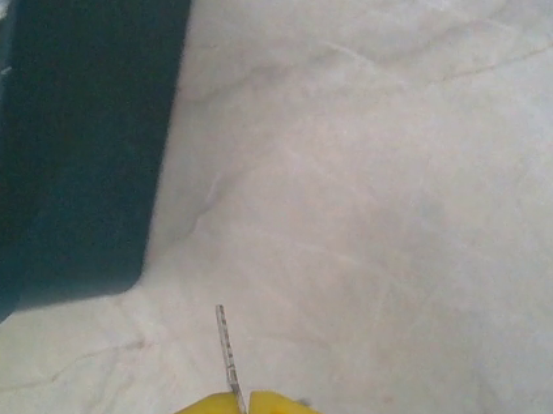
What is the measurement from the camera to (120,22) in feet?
0.421

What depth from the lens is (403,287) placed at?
0.496 ft

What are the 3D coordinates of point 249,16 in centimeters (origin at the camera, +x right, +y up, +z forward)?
(-0.9, 6.1, 16.5)

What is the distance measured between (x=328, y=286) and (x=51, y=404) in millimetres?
107

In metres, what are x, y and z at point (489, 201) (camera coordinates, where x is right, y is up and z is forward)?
(0.059, 0.001, 0.148)

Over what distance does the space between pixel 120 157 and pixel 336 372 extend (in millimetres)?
89

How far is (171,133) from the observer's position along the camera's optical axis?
0.553 ft

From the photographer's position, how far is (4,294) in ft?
0.335

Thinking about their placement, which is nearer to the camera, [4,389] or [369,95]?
[369,95]

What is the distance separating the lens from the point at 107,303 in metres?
0.170

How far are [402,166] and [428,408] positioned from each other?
0.070 m

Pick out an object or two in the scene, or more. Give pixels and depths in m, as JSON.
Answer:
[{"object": "key", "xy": [229, 358], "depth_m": 0.158}]

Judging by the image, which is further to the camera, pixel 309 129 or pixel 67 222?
pixel 309 129

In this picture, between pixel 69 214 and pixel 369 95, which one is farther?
pixel 369 95

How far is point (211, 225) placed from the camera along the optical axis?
6.46 inches

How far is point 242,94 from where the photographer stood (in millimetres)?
164

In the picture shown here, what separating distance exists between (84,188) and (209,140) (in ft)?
0.169

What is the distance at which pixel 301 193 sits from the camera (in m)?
0.159
